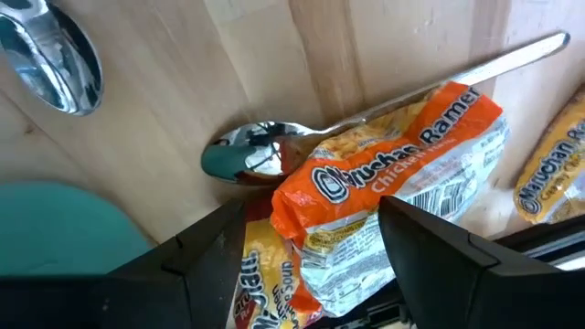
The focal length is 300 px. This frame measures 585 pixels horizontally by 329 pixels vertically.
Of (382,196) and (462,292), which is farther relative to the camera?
(382,196)

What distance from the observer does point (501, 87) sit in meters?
0.17

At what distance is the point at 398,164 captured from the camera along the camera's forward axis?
0.423 feet

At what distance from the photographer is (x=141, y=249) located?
169 millimetres

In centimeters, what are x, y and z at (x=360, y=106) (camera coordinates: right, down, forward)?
(3.6, -3.2, 16.0)

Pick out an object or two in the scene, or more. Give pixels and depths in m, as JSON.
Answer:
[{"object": "metal spoon", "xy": [245, 159], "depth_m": 0.156}, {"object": "orange ramen packet", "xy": [355, 203], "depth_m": 0.121}]

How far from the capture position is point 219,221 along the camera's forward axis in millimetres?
84

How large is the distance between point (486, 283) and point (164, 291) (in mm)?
64

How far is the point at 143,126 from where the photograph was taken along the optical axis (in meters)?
0.14

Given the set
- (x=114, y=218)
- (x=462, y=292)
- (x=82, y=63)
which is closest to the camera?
(x=462, y=292)

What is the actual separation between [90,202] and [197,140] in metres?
0.06

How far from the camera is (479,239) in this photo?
7.5cm

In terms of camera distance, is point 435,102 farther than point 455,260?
Yes

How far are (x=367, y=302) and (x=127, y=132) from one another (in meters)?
0.27

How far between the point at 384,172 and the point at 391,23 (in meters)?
0.07

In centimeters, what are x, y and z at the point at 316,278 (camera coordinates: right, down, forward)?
(1.0, 4.8, 12.6)

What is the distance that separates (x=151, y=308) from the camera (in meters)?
0.05

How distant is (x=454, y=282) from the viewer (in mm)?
72
